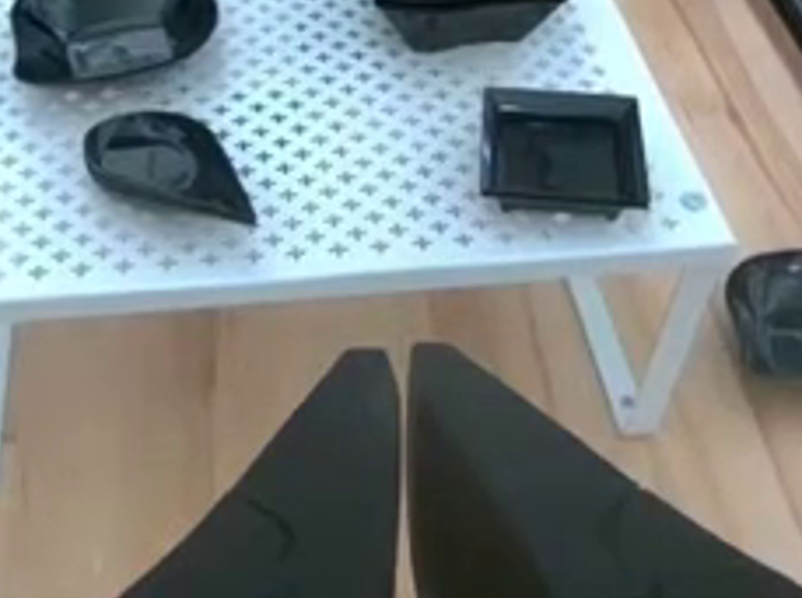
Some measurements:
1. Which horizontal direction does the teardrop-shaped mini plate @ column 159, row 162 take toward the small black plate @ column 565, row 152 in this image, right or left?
right
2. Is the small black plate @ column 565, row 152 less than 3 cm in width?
nope
